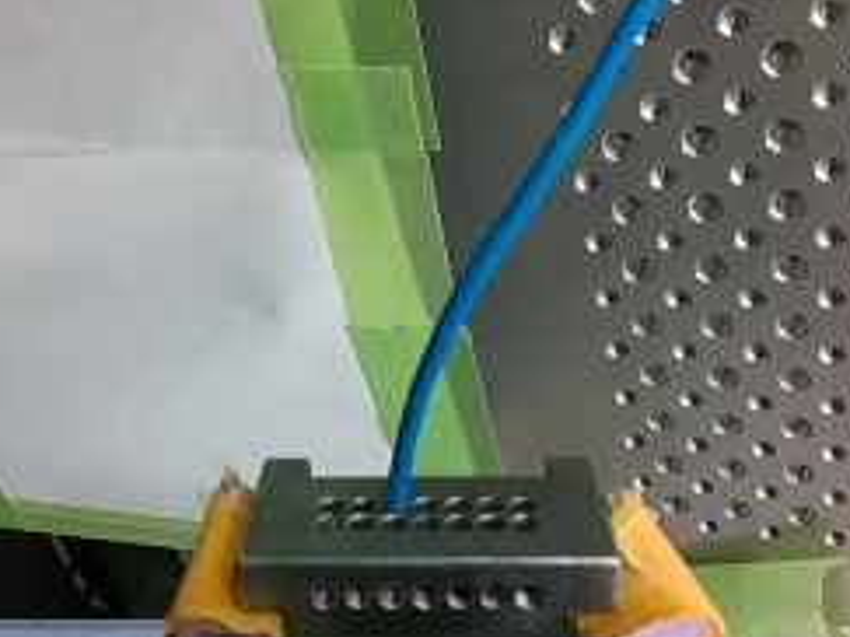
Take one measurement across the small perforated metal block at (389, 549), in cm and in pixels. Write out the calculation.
True size ≈ 4.0 cm
Endpoints: (243, 549), (613, 549)
Size in pixels = 613 − 243 = 370 px
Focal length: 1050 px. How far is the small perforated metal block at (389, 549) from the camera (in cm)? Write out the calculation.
Distance from the camera = focal length × true size / size in pixels = 1050 × 4.0 / 370 = 11.4 cm
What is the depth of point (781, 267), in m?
0.285
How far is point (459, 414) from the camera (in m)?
0.367
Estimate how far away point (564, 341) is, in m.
0.327
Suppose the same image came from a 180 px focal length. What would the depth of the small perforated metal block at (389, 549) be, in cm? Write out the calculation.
Distance from the camera = focal length × true size / size in pixels = 180 × 4.0 / 370 = 1.9 cm
